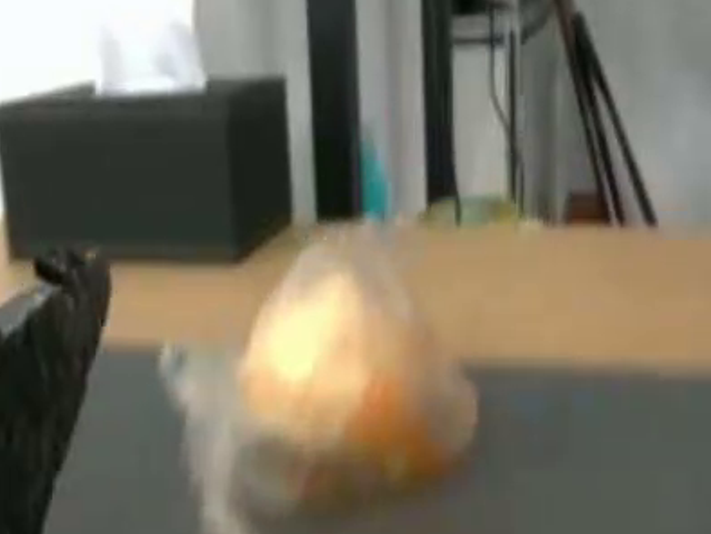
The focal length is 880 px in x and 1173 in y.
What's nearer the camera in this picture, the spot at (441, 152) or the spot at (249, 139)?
The spot at (249, 139).
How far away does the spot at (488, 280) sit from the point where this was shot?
Close to 23.3 in.
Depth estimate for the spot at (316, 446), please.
Looks like 14.0 in.
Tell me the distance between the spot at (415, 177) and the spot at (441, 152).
Around 2.5 in.
